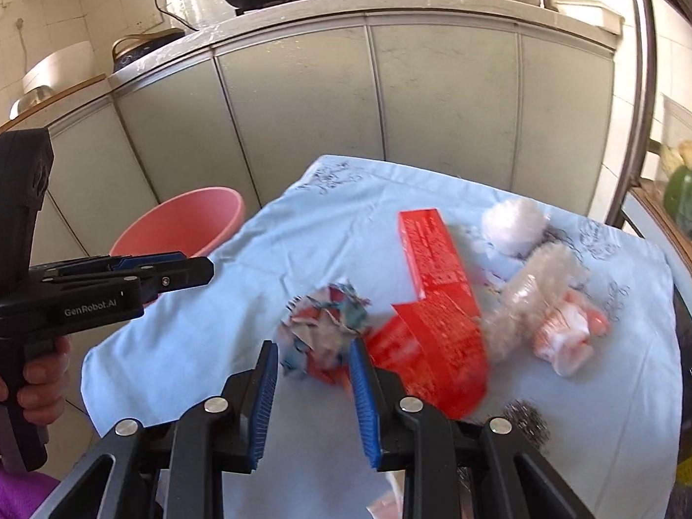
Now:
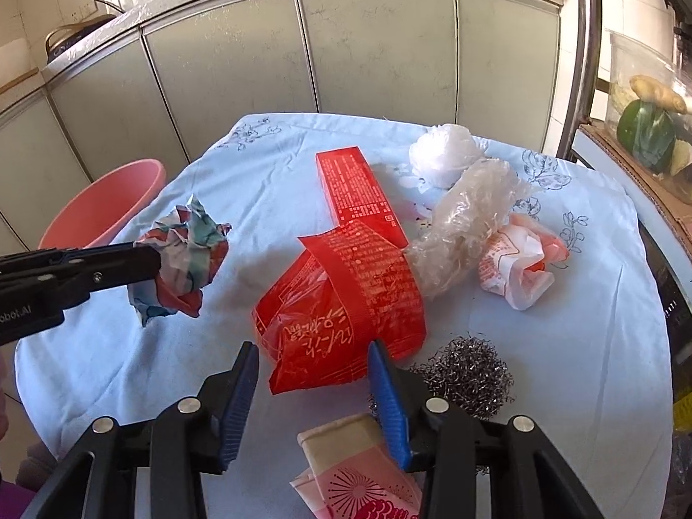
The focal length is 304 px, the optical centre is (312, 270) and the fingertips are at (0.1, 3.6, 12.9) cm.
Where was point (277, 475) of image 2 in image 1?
[353, 501]
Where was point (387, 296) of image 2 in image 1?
[462, 363]
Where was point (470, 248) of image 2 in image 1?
[531, 324]
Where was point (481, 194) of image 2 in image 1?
[545, 278]
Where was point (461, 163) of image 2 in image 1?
[527, 236]
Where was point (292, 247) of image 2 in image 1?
[377, 304]
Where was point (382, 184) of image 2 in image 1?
[458, 249]
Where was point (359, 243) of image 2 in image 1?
[443, 315]
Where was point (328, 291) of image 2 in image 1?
[418, 358]
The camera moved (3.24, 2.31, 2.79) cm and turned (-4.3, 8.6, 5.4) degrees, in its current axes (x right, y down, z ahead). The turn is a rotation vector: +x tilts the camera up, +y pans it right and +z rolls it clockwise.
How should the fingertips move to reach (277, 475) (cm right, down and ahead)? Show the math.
Same point in image 1: (353, 501)
Lens distortion: too large to triangulate
Estimated depth ≈ 12.7 cm
Right of the camera ≈ -1.8 cm
Down from the camera ≈ 10.4 cm
From the fingertips = (right, down, depth) - fingertips = (-1.8, 10.4, 12.7) - (0.1, 3.6, 12.9) = (-1.9, 6.8, -0.2) cm
Between the fingers? no
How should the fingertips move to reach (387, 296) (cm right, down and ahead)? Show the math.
Same point in image 1: (462, 363)
Lens distortion: too large to triangulate
Estimated depth ≈ 13.9 cm
Right of the camera = (x - centre x) · depth / focal length = (387 - 312) · 13.9 / 304 = 3.4 cm
Down from the camera = (y - centre y) · depth / focal length = (296 - 270) · 13.9 / 304 = 1.2 cm
From the fingertips = (right, down, depth) - fingertips = (3.4, 1.2, 13.9) - (0.1, 3.6, 12.9) = (3.3, -2.4, 1.0) cm
Between the fingers? no
